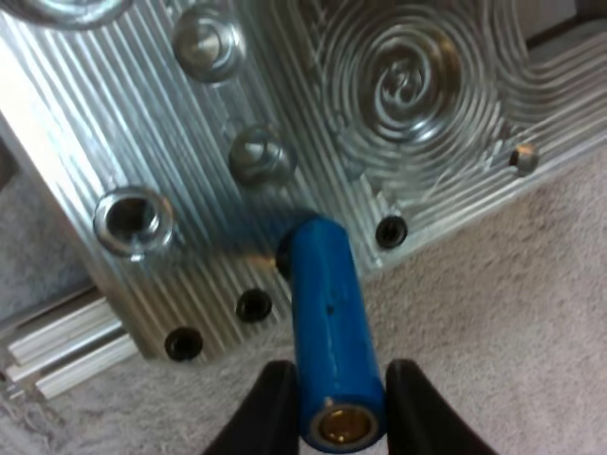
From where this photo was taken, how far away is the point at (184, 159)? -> I'd estimate 14.7 cm.
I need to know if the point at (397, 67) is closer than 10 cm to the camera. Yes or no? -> No
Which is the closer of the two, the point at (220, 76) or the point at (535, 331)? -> The point at (220, 76), it seems.
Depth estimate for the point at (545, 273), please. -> 27.0 cm, roughly.
